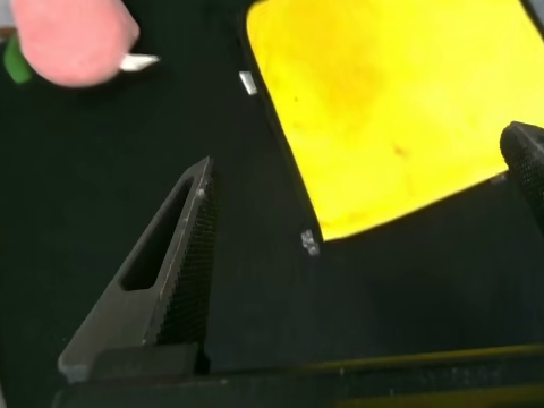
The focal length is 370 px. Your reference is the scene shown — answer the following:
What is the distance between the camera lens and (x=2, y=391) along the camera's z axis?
0.37 metres

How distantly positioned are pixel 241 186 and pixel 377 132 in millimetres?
155

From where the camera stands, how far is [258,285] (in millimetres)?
368

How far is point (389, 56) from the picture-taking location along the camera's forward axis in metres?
0.39

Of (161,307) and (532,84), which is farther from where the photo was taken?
(532,84)

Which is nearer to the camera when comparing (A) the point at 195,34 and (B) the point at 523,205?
(B) the point at 523,205

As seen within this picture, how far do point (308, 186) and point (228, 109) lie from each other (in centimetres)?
12.5

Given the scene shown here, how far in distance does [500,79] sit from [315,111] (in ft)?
0.67

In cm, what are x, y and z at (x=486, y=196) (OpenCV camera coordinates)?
(22.4, -0.8, 36.4)

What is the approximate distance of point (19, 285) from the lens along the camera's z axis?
39.0cm

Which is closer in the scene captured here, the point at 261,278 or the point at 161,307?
the point at 161,307

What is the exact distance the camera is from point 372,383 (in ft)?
0.16

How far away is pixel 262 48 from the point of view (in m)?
0.41

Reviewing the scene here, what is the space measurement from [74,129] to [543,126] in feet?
1.67

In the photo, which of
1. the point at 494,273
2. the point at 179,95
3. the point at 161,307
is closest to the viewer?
the point at 161,307

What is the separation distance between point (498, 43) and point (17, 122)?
0.54 m

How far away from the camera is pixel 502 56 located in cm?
38.2

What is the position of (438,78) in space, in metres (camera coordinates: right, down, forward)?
(0.181, -0.136, 0.384)

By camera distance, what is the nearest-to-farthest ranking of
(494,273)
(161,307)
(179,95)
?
(161,307) → (494,273) → (179,95)

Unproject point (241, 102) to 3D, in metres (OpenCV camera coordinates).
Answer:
(-0.032, -0.112, 0.406)

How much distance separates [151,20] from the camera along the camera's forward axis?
436mm

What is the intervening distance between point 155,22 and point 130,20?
36mm

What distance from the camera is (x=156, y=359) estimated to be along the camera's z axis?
65 millimetres
